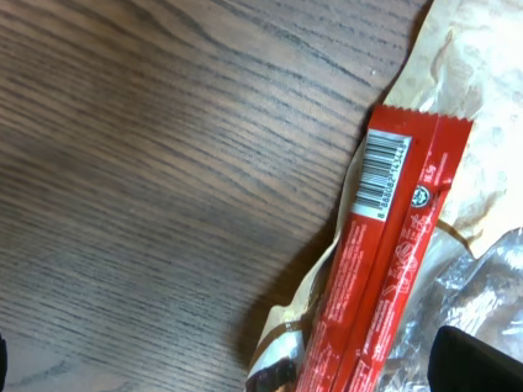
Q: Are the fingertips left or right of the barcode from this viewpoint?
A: left
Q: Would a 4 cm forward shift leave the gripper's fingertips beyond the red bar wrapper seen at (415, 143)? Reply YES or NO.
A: NO.
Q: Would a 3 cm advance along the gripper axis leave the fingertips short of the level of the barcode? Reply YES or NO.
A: YES.
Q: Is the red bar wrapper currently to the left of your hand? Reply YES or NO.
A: NO.
